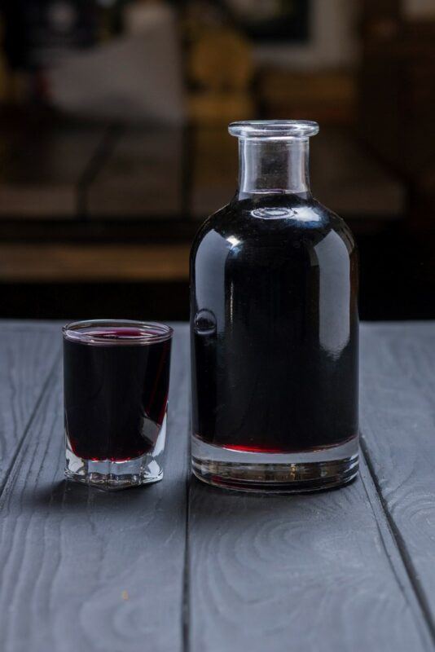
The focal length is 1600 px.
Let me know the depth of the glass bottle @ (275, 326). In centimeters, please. The glass bottle @ (275, 326) sits about 68 cm away.
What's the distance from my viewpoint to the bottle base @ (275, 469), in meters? Depth: 0.70 m.
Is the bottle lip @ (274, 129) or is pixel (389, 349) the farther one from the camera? Pixel (389, 349) is more distant.
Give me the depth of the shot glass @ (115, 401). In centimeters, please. 70 cm, roughly.
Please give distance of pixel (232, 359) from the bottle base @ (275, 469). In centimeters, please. 5 cm
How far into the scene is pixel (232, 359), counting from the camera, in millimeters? About 689 mm.
